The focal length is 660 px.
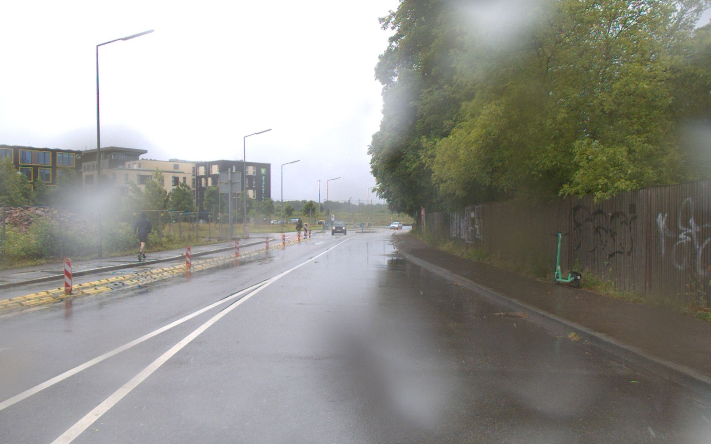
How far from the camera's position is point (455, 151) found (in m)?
15.7

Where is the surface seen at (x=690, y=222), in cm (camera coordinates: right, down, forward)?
(567, 0, 1112)

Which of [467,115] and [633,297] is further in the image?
[467,115]

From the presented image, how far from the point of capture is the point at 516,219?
21470 millimetres

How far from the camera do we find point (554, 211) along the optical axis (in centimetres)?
1775

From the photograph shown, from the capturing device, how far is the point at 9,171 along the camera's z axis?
232 feet

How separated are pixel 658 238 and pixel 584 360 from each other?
5.78 metres

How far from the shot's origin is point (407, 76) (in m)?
26.1

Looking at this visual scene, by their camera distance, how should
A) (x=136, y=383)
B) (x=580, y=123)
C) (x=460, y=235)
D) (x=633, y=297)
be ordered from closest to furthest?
(x=136, y=383)
(x=633, y=297)
(x=580, y=123)
(x=460, y=235)

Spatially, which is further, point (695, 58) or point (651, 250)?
point (695, 58)

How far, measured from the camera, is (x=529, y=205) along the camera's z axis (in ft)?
64.1

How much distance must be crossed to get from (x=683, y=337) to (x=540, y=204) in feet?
34.3

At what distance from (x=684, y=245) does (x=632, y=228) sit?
6.51 feet

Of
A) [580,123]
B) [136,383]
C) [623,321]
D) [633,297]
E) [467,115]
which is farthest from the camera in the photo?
[467,115]

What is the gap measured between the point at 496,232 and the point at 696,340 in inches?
618

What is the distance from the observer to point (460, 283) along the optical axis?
17.5 metres

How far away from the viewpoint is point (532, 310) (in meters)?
11.6

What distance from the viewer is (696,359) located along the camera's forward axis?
700 cm

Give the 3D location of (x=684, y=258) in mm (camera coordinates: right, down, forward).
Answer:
(5635, 586, 11251)

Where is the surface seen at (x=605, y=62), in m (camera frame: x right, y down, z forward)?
(5.80, -3.54, 15.27)

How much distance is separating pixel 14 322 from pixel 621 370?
11.2 metres

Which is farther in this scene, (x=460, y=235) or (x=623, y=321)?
(x=460, y=235)

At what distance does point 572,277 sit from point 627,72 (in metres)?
4.53
